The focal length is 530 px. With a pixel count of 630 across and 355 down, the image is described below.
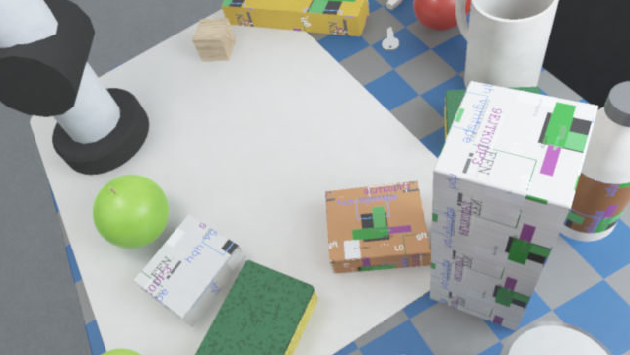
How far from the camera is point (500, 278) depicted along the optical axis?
15.18 inches

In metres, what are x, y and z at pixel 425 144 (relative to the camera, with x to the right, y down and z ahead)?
(0.115, -0.035, 0.568)

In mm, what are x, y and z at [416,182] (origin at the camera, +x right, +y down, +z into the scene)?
(94, 5, 509)

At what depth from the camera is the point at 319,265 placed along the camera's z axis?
51.0 centimetres

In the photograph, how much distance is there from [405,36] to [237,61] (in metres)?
0.215

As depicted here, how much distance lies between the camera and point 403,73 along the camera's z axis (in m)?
0.627

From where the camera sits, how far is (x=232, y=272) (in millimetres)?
515

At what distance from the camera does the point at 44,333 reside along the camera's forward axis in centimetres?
123.9

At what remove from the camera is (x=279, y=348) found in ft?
1.455

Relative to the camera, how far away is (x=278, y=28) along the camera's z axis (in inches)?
27.68

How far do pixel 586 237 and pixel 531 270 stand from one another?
155 millimetres

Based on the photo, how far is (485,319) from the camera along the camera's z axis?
0.459 meters
